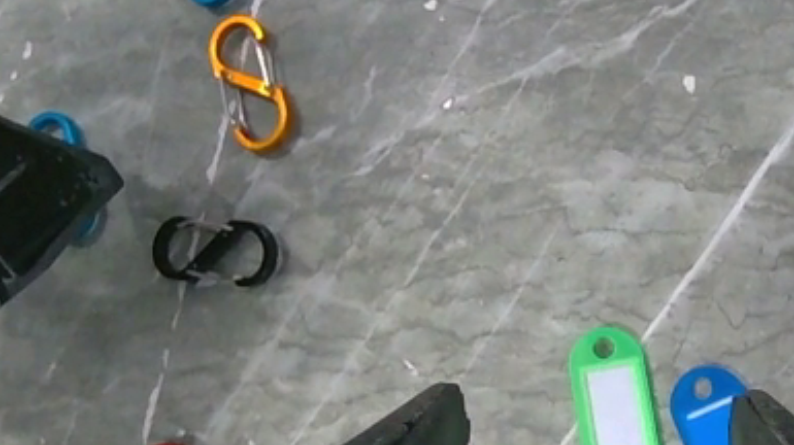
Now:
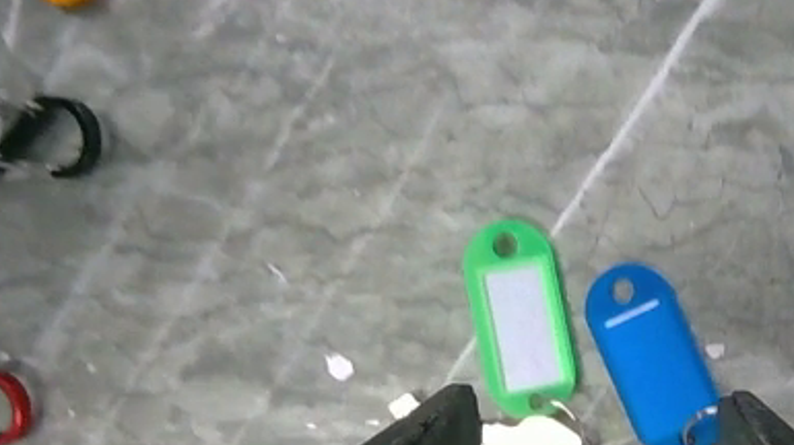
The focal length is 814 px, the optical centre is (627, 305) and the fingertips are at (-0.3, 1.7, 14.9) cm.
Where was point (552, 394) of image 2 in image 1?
out of view
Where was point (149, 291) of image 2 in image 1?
[304, 380]
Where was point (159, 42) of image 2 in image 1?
[328, 179]
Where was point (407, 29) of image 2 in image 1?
[528, 171]
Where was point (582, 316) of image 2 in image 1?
[667, 409]
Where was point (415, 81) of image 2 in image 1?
[533, 212]
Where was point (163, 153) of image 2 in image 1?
[325, 267]
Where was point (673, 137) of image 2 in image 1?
[746, 260]
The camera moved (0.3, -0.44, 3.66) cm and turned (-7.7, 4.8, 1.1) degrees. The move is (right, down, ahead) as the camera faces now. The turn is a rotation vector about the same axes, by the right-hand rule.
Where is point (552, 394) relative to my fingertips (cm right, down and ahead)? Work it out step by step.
Match in image 1: out of view, so can't triangulate
Depth ≈ 19.9 cm
Right of the camera = (x - centre x) × depth / focal length = (552 - 627) × 19.9 / 814 = -1.8 cm
Down from the camera = (y - centre y) × depth / focal length = (394 - 305) × 19.9 / 814 = 2.2 cm
From the fingertips = (right, down, depth) - fingertips = (-1.8, 2.2, 19.9) - (-0.3, 1.7, 14.9) = (-1.5, 0.5, 5.0) cm
Between the fingers? no
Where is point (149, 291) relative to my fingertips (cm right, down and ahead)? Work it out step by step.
Match in image 1: (304, 380)
Lens distortion: small
With the camera's turn undone = (304, 380) rotated by (7.7, -4.8, -1.1) degrees = (224, 278)
Shift in x = 224 - 149 = 75 px
Pixels from centre = 224 - 627 = -403 px
Depth = (focal length × move right - pixels from centre × move ahead) / shift = (814 × 0.3 - (-403) × 3.66) / 75 = (244.2 - (-1474.98)) / 75 = 1719.18 / 75 = 22.9 cm
Right of the camera ≈ -13.7 cm
Down from the camera ≈ -0.4 cm
From the fingertips = (right, down, depth) - fingertips = (-13.7, -0.4, 22.9) - (-0.3, 1.7, 14.9) = (-13.4, -2.1, 8.0) cm
Between the fingers? no
